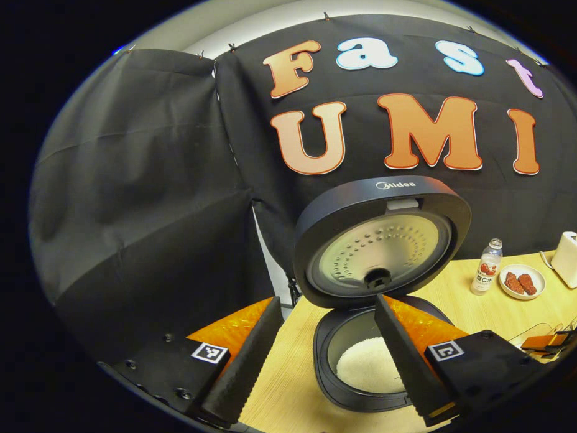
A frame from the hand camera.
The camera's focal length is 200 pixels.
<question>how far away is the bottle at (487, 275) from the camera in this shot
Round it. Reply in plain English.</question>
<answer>In camera coordinates, the bottle at (487, 275) has a depth of 32 centimeters.</answer>
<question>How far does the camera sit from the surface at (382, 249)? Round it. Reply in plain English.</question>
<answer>Looking through the camera, the surface at (382, 249) is about 24 centimeters away.</answer>
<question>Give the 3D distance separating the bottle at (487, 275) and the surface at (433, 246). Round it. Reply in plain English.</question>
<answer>In the real scene, the bottle at (487, 275) and the surface at (433, 246) are separated by 37 centimeters, point to point.</answer>
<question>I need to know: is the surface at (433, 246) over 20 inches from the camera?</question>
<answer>No.</answer>
